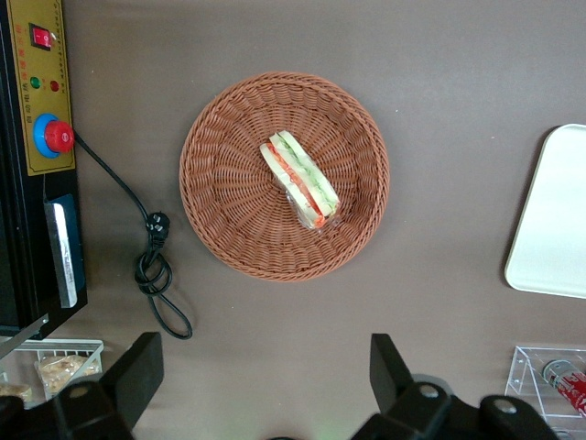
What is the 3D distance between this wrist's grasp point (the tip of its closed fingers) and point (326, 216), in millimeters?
305

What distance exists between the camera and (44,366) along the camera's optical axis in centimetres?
60.5

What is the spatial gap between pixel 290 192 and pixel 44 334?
1.314ft

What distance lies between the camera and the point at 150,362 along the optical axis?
0.450 ft

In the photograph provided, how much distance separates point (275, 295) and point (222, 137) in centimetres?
27.0

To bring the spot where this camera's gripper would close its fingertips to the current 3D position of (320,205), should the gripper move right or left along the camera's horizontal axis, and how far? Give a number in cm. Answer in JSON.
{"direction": "right", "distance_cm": 4.2}

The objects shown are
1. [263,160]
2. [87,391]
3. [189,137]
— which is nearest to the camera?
[87,391]

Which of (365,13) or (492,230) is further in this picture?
(492,230)

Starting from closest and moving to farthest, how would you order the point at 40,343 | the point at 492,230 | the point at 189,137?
the point at 189,137 < the point at 492,230 < the point at 40,343

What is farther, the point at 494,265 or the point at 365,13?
the point at 494,265

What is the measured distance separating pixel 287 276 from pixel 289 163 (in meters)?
0.168

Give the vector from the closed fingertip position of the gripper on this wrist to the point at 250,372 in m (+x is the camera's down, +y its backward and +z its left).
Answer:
(0.214, -0.477, 0.069)

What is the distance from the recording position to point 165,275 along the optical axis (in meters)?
0.591

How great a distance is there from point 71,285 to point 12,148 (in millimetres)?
194

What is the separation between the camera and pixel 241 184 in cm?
53.9

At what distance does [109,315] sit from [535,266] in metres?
0.719

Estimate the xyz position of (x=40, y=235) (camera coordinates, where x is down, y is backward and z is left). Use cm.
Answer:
(1.4, -47.2, 34.1)

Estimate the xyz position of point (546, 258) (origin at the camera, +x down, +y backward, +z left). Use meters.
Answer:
(0.053, -0.567, -0.403)

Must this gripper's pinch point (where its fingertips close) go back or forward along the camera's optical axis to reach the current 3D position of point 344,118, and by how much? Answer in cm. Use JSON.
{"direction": "forward", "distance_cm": 32.4}

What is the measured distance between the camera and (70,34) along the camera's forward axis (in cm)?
50.1

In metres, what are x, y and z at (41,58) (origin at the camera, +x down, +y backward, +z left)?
(-0.215, -0.456, 0.327)

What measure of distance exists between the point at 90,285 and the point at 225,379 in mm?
289

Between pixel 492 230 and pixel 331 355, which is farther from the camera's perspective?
pixel 331 355

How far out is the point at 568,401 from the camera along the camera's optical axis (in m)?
0.637

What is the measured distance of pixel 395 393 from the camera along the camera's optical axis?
0.112 metres

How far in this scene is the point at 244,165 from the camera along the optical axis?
532 millimetres

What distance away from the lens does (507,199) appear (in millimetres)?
549
